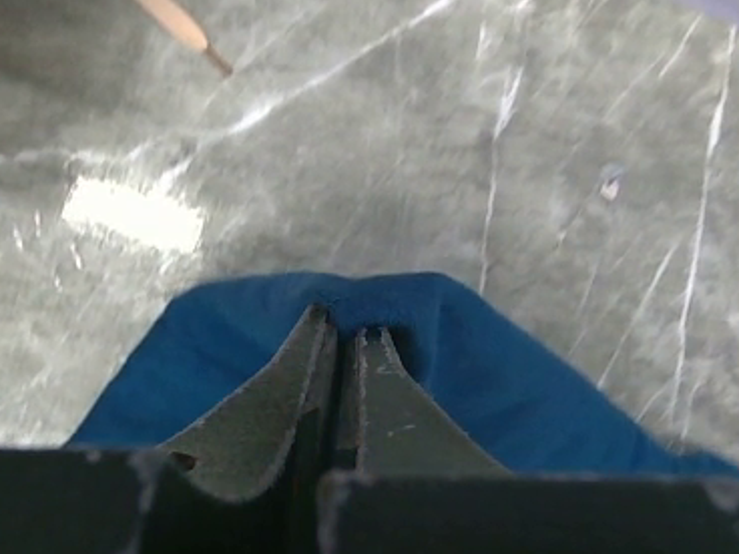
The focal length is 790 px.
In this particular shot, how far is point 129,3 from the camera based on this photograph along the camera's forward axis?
0.306m

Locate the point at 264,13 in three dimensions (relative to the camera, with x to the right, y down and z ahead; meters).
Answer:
(-0.043, -0.108, 0.315)

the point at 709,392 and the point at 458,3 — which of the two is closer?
the point at 458,3

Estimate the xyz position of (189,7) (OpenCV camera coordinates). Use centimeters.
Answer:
(-7.2, -10.9, 31.0)

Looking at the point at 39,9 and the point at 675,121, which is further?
the point at 675,121

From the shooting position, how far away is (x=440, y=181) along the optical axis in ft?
1.086

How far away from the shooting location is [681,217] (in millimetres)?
350

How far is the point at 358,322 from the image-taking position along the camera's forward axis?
133 millimetres

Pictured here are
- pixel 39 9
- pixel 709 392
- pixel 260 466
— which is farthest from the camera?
pixel 709 392

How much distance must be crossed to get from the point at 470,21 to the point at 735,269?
0.166 metres

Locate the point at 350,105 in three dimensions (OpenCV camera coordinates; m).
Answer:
(-0.008, -0.071, 0.323)

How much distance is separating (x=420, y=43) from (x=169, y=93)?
0.106m

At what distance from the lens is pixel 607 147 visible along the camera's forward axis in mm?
343

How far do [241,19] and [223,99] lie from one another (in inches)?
1.33

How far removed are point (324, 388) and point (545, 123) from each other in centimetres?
26.0

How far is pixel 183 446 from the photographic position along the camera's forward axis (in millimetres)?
82

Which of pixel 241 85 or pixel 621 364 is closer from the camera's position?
pixel 241 85

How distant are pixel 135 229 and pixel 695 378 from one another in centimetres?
25.2

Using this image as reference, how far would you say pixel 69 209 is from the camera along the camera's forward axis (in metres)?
0.307

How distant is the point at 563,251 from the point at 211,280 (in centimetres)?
15.0

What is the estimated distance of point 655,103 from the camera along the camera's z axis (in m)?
0.346

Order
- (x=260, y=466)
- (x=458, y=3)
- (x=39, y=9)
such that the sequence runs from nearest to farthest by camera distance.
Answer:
(x=260, y=466) < (x=39, y=9) < (x=458, y=3)

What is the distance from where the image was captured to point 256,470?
75 millimetres
